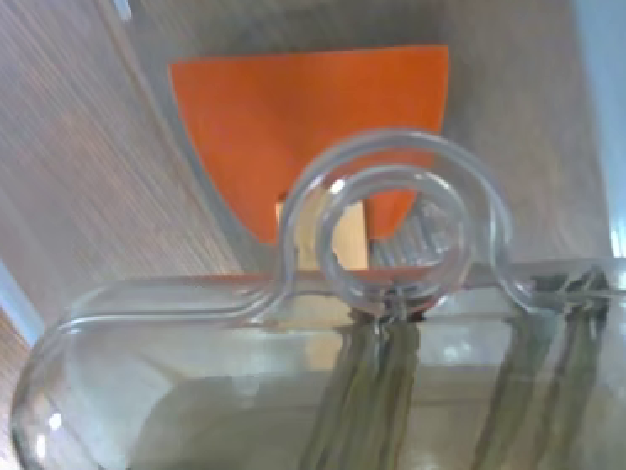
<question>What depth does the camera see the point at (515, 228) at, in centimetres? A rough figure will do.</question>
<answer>22 centimetres</answer>
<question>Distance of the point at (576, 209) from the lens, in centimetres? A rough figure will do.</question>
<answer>22 centimetres</answer>
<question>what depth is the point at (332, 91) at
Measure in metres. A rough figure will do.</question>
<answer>0.21 metres</answer>
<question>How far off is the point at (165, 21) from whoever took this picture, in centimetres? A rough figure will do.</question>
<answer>21 centimetres</answer>
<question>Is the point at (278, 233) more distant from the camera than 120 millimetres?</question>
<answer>yes</answer>
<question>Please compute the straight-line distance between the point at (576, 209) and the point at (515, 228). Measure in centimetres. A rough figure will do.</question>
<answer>3 centimetres</answer>
